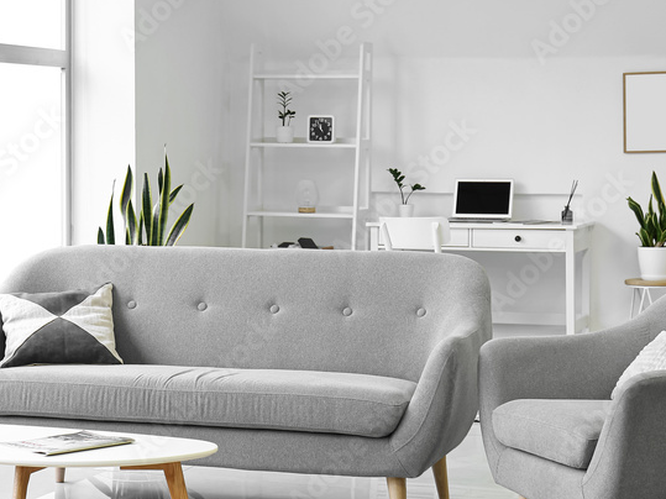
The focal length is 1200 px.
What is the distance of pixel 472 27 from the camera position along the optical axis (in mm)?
6946

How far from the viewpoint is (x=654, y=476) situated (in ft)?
9.51

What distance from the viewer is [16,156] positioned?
5.80m

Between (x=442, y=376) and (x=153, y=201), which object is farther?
(x=153, y=201)

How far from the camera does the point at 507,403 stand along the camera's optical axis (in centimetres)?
336

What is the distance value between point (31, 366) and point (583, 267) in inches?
156

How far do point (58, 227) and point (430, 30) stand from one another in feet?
8.08

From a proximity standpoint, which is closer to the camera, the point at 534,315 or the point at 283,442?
the point at 283,442

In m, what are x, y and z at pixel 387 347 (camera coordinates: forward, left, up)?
(3.89, -0.17, -0.32)

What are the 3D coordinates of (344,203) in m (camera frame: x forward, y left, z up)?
(7.37, -0.07, 0.28)

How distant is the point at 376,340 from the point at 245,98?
3731mm

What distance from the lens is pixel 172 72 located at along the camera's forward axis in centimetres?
651

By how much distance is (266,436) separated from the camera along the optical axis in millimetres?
3507

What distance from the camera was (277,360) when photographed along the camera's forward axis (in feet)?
13.0

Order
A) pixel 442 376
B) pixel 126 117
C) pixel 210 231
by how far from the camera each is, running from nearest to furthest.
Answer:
pixel 442 376 → pixel 126 117 → pixel 210 231

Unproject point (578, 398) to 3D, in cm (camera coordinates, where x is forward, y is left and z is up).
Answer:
(349, -70, -43)

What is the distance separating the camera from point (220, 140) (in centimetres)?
728

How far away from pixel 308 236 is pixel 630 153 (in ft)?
6.46

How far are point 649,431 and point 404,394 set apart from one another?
2.53ft

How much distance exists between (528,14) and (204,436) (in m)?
4.04

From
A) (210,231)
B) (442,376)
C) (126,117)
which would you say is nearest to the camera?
(442,376)

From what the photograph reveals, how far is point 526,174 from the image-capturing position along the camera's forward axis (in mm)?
7054
